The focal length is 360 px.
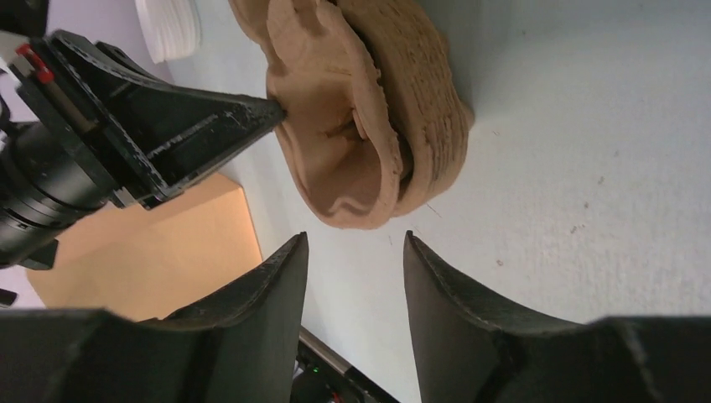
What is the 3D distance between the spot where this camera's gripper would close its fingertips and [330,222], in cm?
5.6

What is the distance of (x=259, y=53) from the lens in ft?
1.194

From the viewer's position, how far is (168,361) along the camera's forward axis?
1.80 inches

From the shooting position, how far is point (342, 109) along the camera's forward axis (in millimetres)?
220

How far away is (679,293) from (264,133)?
0.750 feet

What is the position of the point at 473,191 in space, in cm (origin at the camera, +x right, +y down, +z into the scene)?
(7.3, -0.6, 23.0)

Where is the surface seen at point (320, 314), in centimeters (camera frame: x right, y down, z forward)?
(-5.5, 16.2, 52.1)

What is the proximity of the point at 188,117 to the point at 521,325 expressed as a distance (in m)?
0.208

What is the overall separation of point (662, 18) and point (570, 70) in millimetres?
35

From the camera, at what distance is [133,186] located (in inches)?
7.89

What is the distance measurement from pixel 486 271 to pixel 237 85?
349mm

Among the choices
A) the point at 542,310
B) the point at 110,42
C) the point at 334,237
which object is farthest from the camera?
the point at 110,42

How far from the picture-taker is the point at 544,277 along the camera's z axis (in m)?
0.215

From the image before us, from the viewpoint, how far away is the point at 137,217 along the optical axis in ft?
1.648

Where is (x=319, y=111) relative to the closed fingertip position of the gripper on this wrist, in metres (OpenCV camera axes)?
(-0.022, -0.071, 0.069)

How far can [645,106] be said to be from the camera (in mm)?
147

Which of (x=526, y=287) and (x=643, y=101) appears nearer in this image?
(x=643, y=101)

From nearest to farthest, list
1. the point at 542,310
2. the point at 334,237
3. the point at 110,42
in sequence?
the point at 542,310
the point at 334,237
the point at 110,42

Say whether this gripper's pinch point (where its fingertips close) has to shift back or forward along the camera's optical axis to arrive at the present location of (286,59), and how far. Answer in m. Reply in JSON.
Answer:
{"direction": "forward", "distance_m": 0.039}

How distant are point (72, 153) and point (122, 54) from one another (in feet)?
0.264

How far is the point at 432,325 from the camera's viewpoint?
9.4 cm

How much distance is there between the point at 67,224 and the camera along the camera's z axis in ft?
0.736

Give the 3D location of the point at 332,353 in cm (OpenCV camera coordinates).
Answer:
(-4.0, 23.3, 55.6)

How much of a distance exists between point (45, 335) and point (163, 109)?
20.6 cm

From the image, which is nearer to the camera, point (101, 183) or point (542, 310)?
point (101, 183)

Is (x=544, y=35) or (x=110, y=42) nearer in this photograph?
(x=544, y=35)

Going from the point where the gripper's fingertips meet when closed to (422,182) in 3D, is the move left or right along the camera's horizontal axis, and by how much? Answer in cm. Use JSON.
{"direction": "right", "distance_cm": 3.0}
